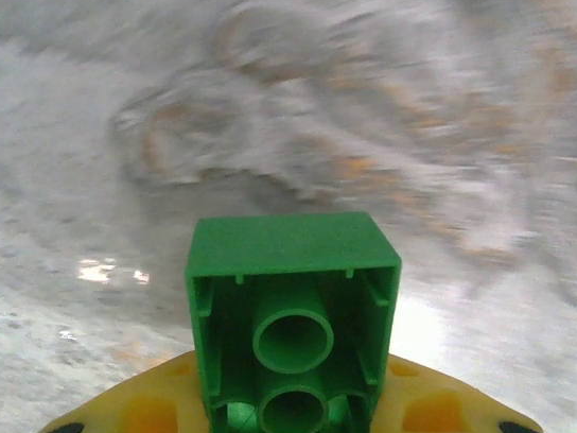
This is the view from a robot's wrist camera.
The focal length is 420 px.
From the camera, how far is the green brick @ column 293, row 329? 7.4 cm from the camera.
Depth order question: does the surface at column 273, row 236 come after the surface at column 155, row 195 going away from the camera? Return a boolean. False
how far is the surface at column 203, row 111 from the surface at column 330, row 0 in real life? approx 3.4 cm
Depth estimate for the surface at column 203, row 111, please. That's 8.8 cm.
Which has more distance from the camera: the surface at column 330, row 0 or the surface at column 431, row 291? Looks like the surface at column 431, row 291.
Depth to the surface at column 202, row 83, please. The depth is 8.6 cm.
